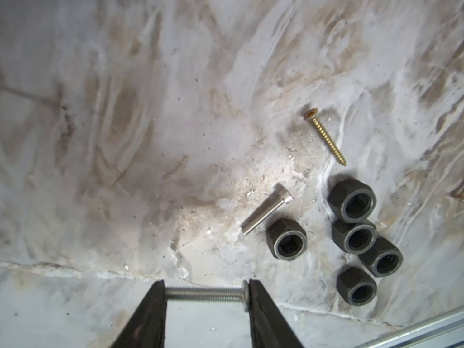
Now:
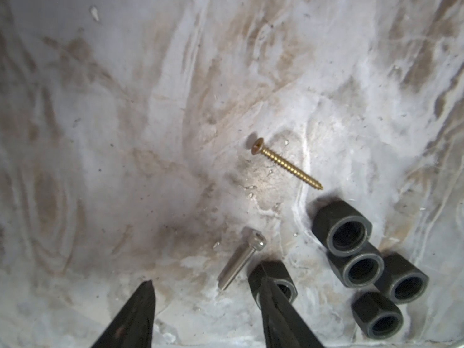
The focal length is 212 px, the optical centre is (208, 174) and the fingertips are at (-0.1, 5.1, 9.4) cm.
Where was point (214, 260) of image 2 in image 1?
[244, 207]
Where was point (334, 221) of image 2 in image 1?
[351, 190]
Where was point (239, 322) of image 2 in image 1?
[246, 270]
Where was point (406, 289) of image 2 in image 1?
[385, 266]
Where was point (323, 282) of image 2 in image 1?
[322, 249]
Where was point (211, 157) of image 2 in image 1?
[270, 114]
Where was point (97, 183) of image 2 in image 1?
[172, 110]
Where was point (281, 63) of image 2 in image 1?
[344, 54]
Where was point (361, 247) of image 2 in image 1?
[364, 218]
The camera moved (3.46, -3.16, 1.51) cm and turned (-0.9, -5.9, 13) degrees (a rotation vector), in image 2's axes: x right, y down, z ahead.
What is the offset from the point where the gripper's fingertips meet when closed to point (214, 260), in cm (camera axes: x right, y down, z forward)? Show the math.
Match in image 1: (244, 207)
Lens distortion: small
Without the rotation = (244, 207) rotated by (0.9, 5.9, -13) degrees = (273, 193)
Disparity in y = 193 − 260 = -67 px
Pixels from centre = 193 − 174 = 19 px
Depth = (focal length × move down − pixels from centre × move ahead) ÷ disparity = (212 × (-3.16) − 19 × 1.51) ÷ (-67) = (-669.92 − 28.69) ÷ (-67) = -698.61 ÷ (-67) = 10.4 cm
Right of the camera ≈ 0.3 cm
Down from the camera ≈ 3.9 cm
Offset = (right, down, depth) − fingertips = (0.3, 3.9, 10.4) − (-0.1, 5.1, 9.4) = (0.4, -1.2, 1.0) cm
Between the fingers? maybe
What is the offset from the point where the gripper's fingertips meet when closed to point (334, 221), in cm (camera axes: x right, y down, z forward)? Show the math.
Match in image 1: (351, 190)
Lens distortion: small
Without the rotation = (351, 190) rotated by (0.9, 5.9, -13) degrees = (385, 150)
Disparity in y = 150 − 221 = -71 px
Pixels from centre = 150 − 174 = -24 px
Depth = (focal length × move down − pixels from centre × move ahead) ÷ disparity = (212 × (-3.16) − (-24) × 1.51) ÷ (-71) = (-669.92 − (-36.24)) ÷ (-71) = -633.68 ÷ (-71) = 8.9 cm
Right of the camera ≈ 5.3 cm
Down from the camera ≈ 1.8 cm
Offset = (right, down, depth) − fingertips = (5.3, 1.8, 8.9) − (-0.1, 5.1, 9.4) = (5.4, -3.3, -0.5) cm
Between the fingers? no
